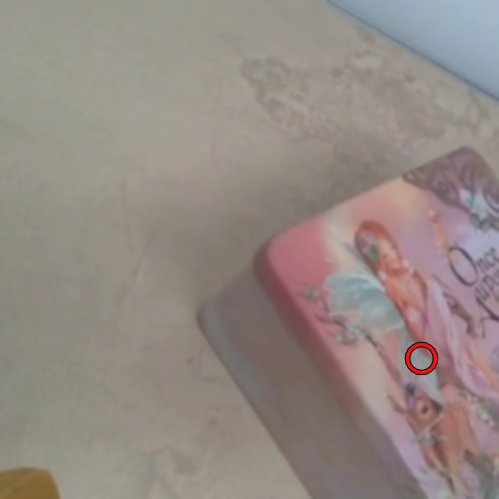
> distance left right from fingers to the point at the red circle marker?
It comes to 4.6 cm right.
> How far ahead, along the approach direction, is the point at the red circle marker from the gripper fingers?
The point at the red circle marker: 17.8 cm.
